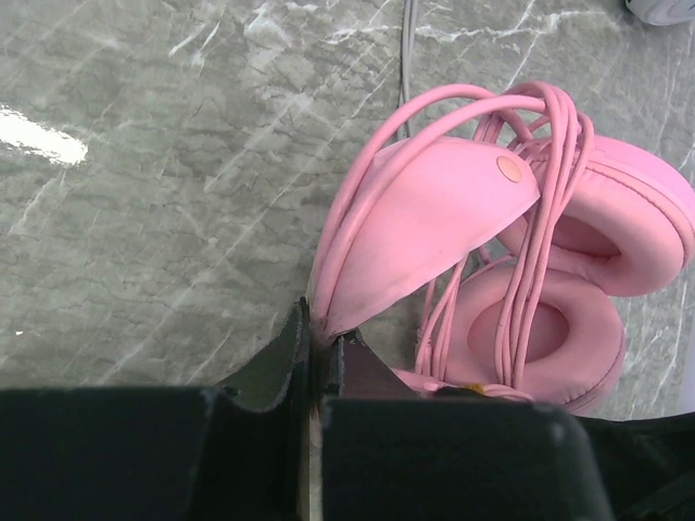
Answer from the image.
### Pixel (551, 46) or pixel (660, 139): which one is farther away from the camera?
pixel (660, 139)

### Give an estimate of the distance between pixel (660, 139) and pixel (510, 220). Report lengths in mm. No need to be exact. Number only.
428

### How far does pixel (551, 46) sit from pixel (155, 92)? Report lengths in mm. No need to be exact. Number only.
309

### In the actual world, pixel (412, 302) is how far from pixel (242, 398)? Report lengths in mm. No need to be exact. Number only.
219

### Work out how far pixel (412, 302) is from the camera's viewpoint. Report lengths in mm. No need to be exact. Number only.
278

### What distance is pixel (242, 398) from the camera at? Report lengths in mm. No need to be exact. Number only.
67

